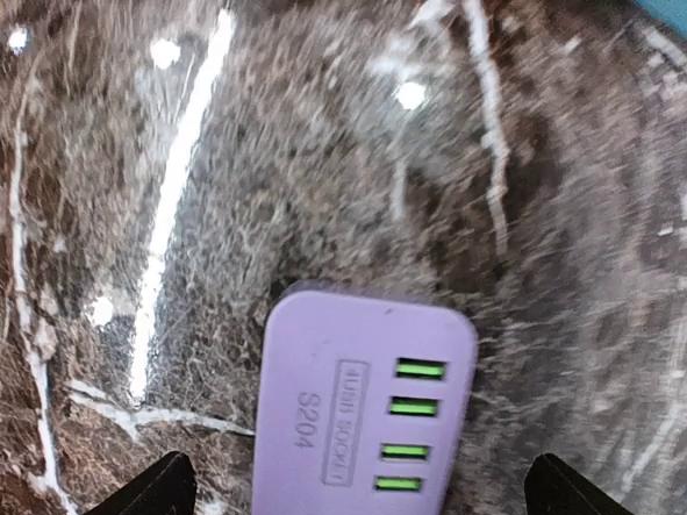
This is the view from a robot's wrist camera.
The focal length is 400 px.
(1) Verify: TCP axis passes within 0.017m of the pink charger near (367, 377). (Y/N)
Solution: N.
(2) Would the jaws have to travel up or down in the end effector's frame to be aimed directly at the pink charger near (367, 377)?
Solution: Up.
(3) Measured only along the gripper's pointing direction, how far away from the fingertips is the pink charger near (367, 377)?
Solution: Roughly 0.8cm.
